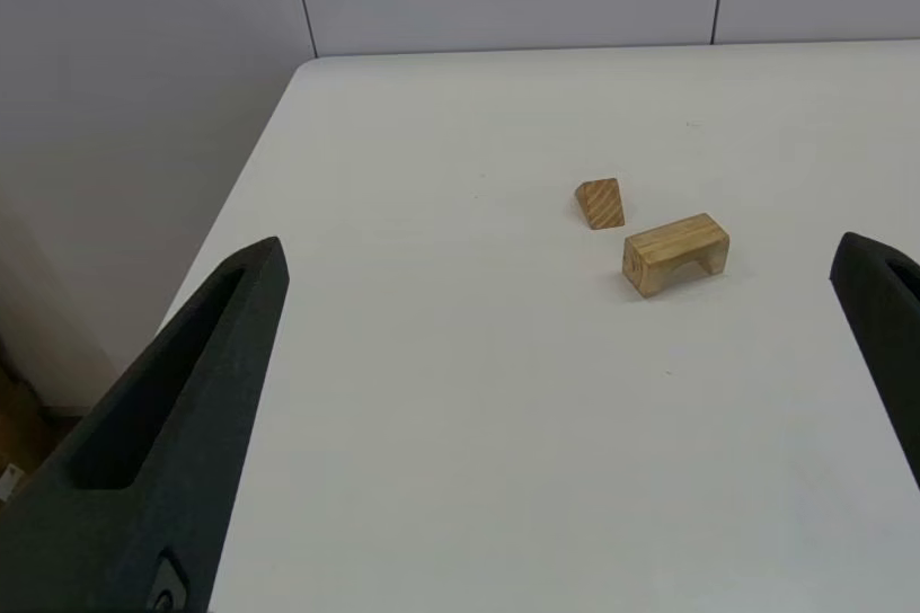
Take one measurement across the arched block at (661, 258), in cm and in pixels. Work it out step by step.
Actual size ≈ 6.9 cm
Opposite edges: (622, 272), (728, 236)
Size in pixels = √((728 - 622)² + (272 - 236)²) = 112 px
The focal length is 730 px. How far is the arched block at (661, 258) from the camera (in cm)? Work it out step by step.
Depth = focal length · actual size / size in pixels = 730 · 6.9 / 112 = 45.0 cm
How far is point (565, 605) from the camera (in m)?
0.318
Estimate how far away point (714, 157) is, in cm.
57.5
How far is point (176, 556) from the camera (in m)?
0.077
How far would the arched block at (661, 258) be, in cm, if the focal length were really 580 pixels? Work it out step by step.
Depth = focal length · actual size / size in pixels = 580 · 6.9 / 112 = 35.7 cm
